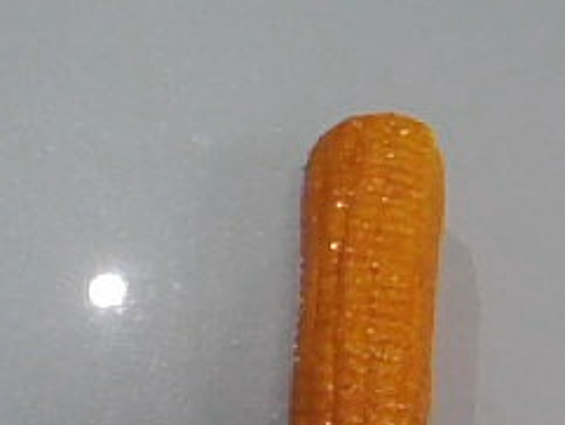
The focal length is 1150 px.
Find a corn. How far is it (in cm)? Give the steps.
Pixel: (371, 196)
Opposite edges: (299, 329), (432, 338)
Span in pixels = sqrt((432 - 299)^2 + (338 - 329)^2) = 133 px
True span ≈ 3.8 cm
Depth = focal length * true span / span in pixels = 1150 * 3.8 / 133 = 32.9 cm
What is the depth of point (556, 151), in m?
0.399
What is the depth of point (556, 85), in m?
0.416
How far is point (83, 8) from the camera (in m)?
0.451
